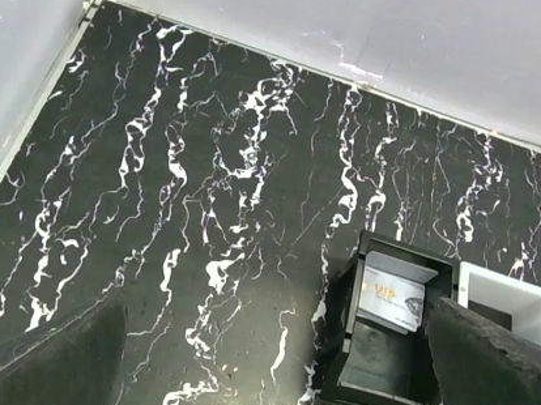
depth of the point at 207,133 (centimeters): 66.7
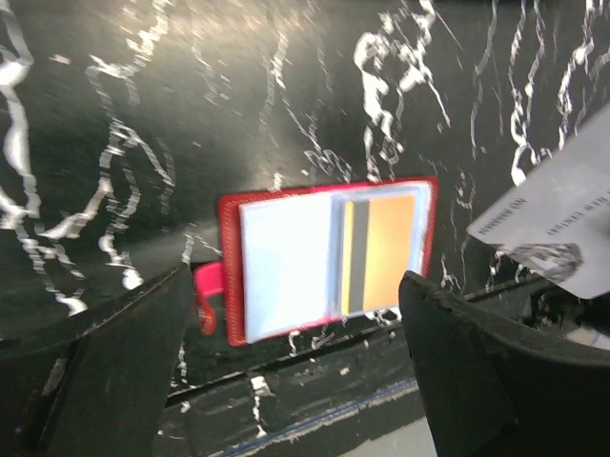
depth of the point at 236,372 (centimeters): 26.8
